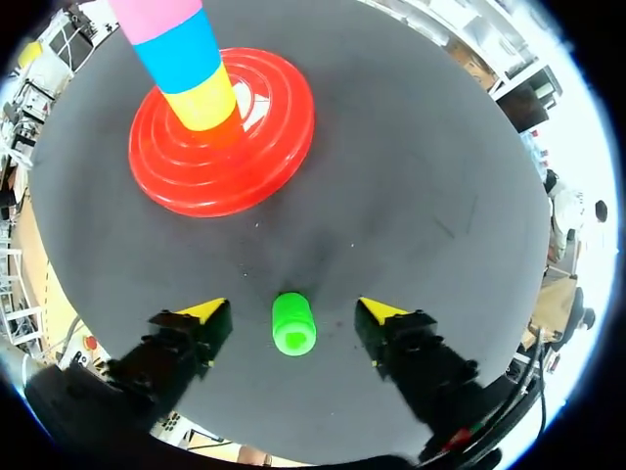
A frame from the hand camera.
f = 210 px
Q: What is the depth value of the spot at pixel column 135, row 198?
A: 14.6 cm
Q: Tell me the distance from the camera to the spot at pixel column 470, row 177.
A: 17.4 cm
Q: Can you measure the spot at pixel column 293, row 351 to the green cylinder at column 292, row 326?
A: 1.5 cm
